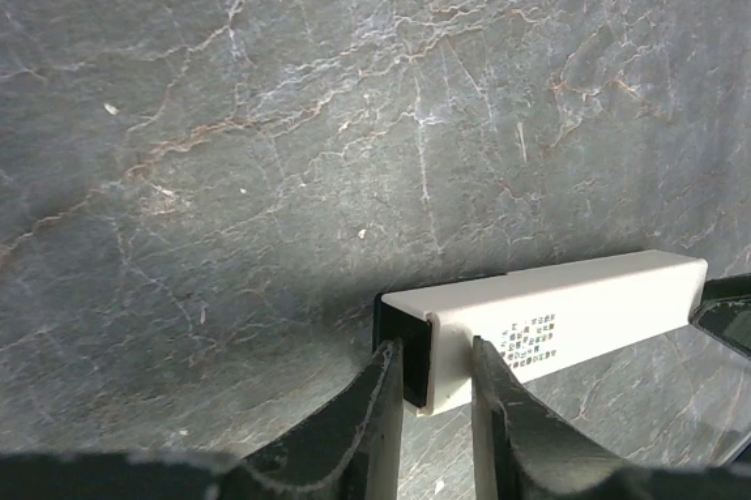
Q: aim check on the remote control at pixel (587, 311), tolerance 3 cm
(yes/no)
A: no
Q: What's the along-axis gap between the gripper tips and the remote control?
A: I'd say 2.9 cm.
